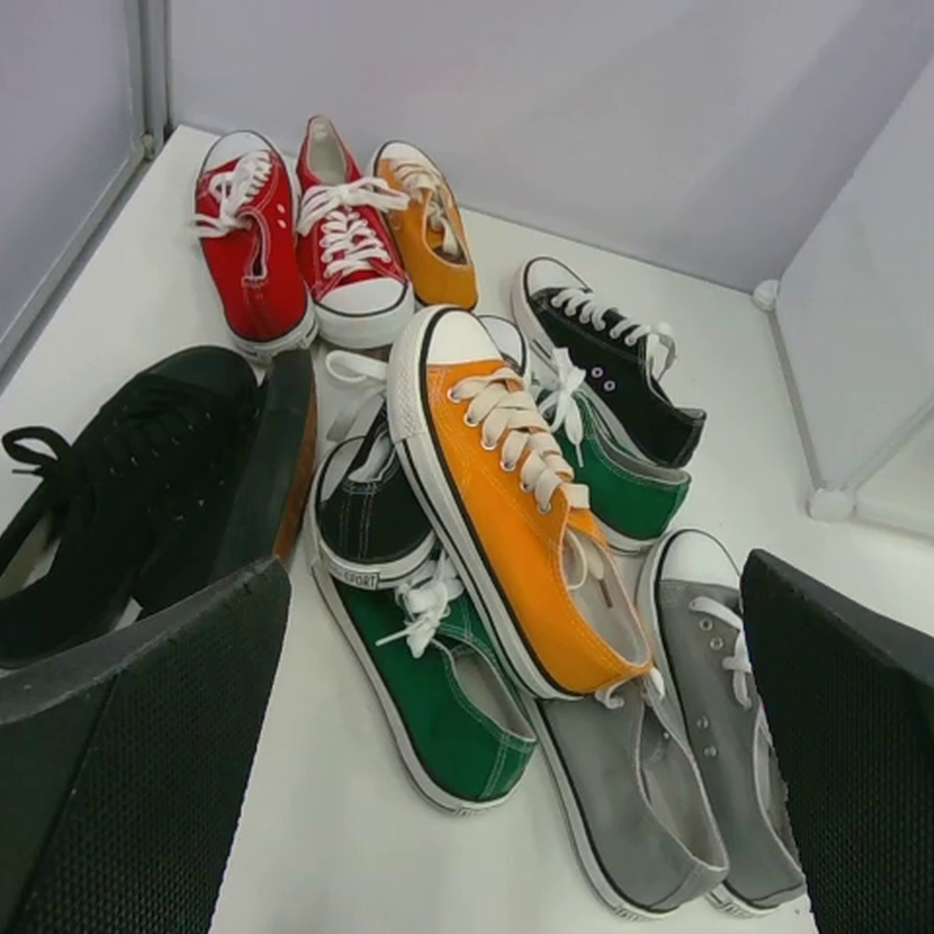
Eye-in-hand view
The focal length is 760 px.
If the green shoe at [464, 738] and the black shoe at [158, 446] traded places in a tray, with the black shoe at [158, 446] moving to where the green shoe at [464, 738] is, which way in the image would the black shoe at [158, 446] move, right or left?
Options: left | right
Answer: right
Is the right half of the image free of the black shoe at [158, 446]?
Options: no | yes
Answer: yes
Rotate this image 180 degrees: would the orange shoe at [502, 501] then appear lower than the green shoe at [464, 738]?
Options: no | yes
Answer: yes
